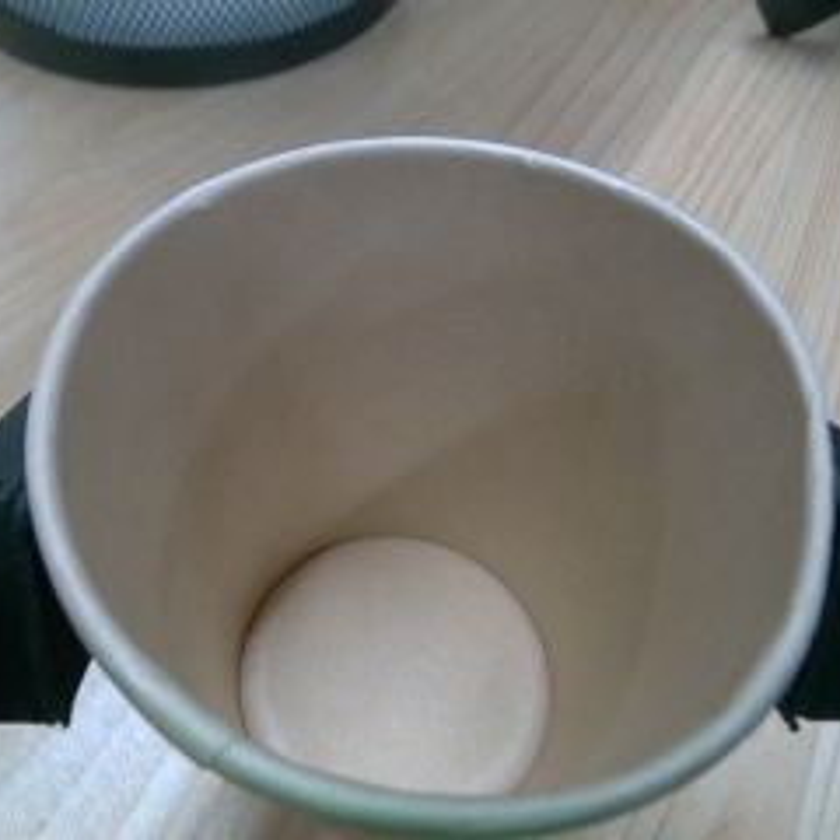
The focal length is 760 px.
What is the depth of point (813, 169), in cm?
25.2
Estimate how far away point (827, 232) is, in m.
0.237
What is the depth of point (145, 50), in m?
0.246
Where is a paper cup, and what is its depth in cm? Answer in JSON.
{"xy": [432, 488], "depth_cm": 14.8}
